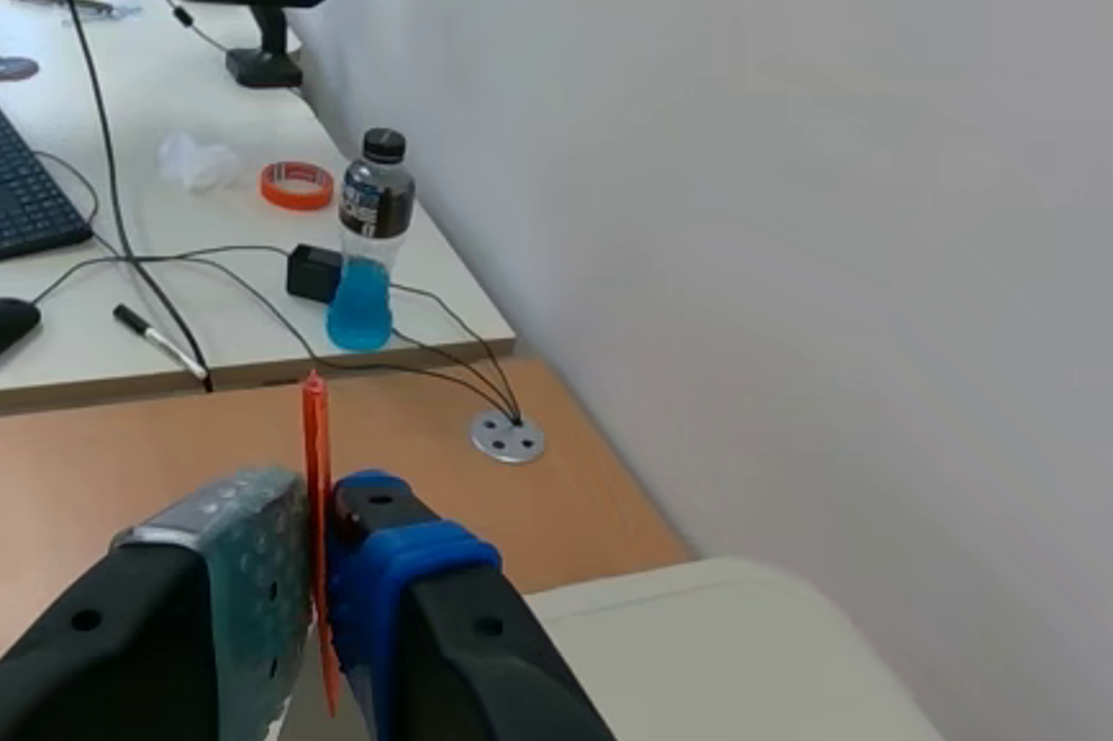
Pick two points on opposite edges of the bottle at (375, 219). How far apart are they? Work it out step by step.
True size ≈ 22.6 cm
Endpoints: (362, 348), (385, 129)
Apparent size = √((385 − 362)² + (348 − 129)²) = 220 px
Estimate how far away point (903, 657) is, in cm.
70.4
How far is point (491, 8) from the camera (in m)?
1.09
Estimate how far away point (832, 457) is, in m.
0.74
